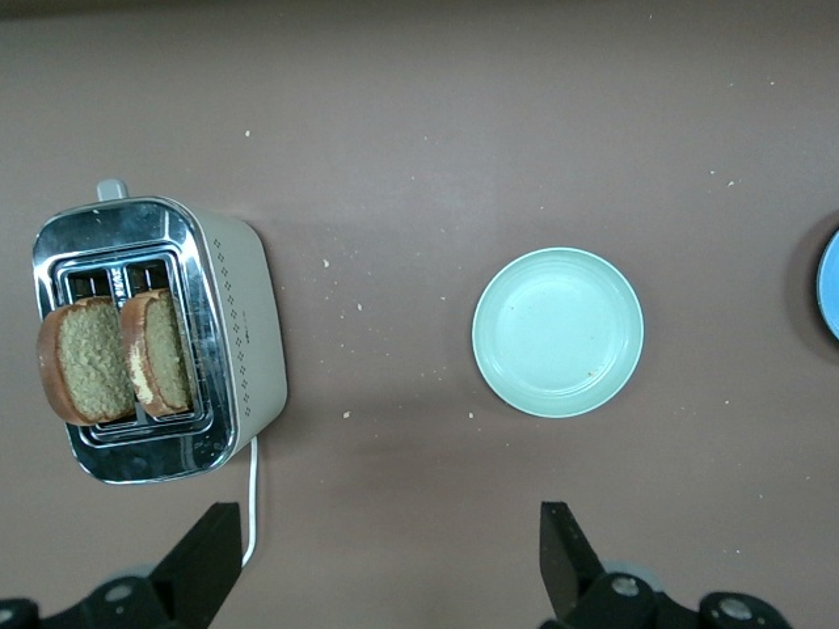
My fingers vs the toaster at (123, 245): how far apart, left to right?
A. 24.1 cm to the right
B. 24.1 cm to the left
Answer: B
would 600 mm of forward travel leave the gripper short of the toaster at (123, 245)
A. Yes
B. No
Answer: B
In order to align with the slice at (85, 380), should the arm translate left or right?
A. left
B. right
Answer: A
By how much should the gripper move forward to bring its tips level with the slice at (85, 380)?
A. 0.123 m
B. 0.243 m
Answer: B
